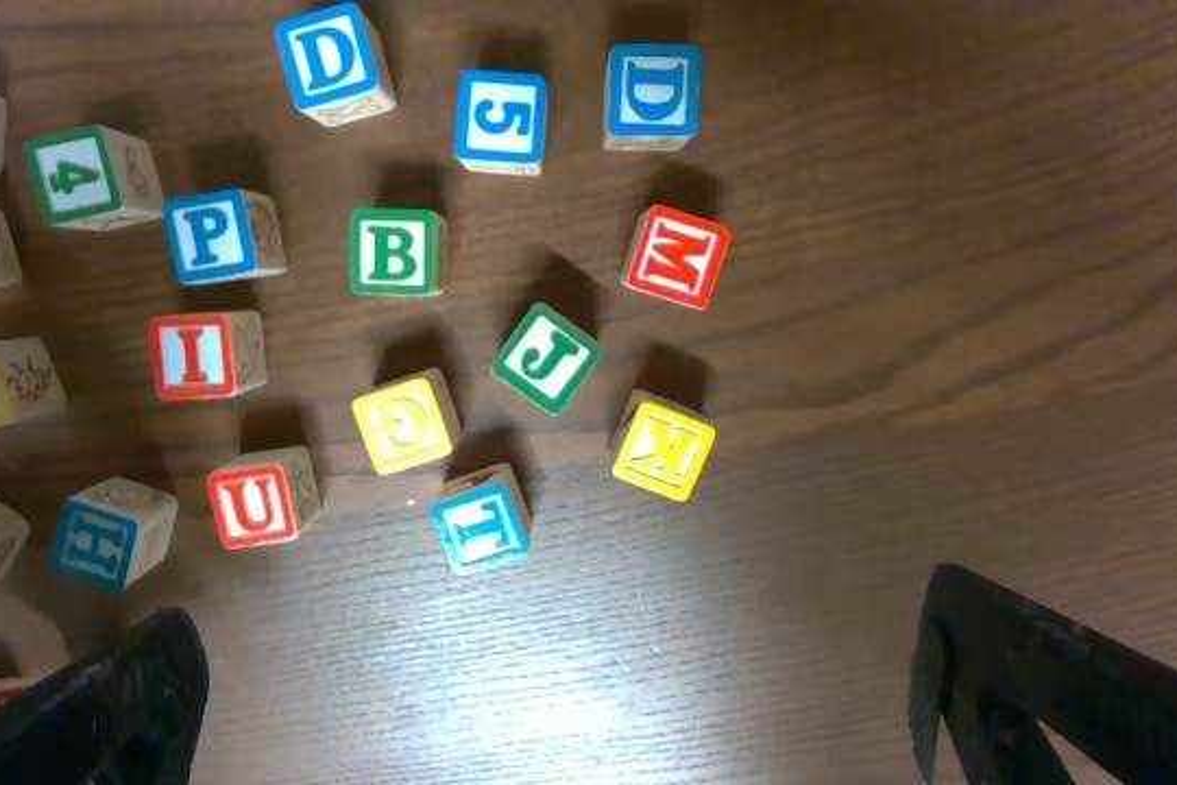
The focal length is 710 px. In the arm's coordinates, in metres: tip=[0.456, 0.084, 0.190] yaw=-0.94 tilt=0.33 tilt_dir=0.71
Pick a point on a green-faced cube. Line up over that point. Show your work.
Green-faced cube: at (548, 358)
Where the gripper would land: (552, 425)
Error right in the picture ≈ -0.002 m
Error up in the picture ≈ 0.029 m
Picture right, in the arm's axes = (cos(yaw), sin(yaw)) = (cos(-0.94), sin(-0.94)) = (0.590, -0.808)
Picture up, in the arm's axes = (-sin(yaw), cos(yaw)) = (0.808, 0.590)
Move = error right · picture right + error up · picture up = -0.002 · (0.590, -0.808) + 0.029 · (0.808, 0.590) = (0.022, 0.019) m
Target = tip + move = (0.456, 0.084) + (0.022, 0.019) = (0.478, 0.103) m
Length of the move = √(0.022² + 0.019²) = 0.029 m
Lined up before the move (within 0.02 m)? 0.029 ≥ 0.02, so no
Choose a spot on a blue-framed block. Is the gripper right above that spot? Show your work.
Blue-framed block: at (493, 493)
Where the gripper would land: (552, 425)
Error right in the picture ≈ -0.022 m
Error up in the picture ≈ -0.021 m
Picture right, in the arm's axes = (cos(yaw), sin(yaw)) = (cos(-0.94), sin(-0.94)) = (0.590, -0.808)
Picture up, in the arm's axes = (-sin(yaw), cos(yaw)) = (0.808, 0.590)
Move = error right · picture right + error up · picture up = -0.022 · (0.590, -0.808) + (-0.021) · (0.808, 0.590) = (-0.030, 0.005) m
Target = tip + move = (0.456, 0.084) + (-0.030, 0.005) = (0.426, 0.089) m
Length of the move = √((-0.030)² + 0.005²) = 0.030 m
Lined up (within 0.02 m)? 0.030 ≥ 0.02, so no
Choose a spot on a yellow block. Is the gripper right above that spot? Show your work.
Yellow block: at (668, 443)
Where the gripper would land: (552, 425)
Error right in the picture ≈ 0.042 m
Error up in the picture ≈ -0.001 m
Picture right, in the arm's axes = (cos(yaw), sin(yaw)) = (cos(-0.94), sin(-0.94)) = (0.590, -0.808)
Picture up, in the arm's axes = (-sin(yaw), cos(yaw)) = (0.808, 0.590)
Move = error right · picture right + error up · picture up = 0.042 · (0.590, -0.808) + (-0.001) · (0.808, 0.590) = (0.024, -0.035) m
Target = tip + move = (0.456, 0.084) + (0.024, -0.035) = (0.480, 0.049) m
Length of the move = √(0.024² + (-0.035)²) = 0.042 m
Lined up (within 0.02 m)? 0.042 ≥ 0.02, so no
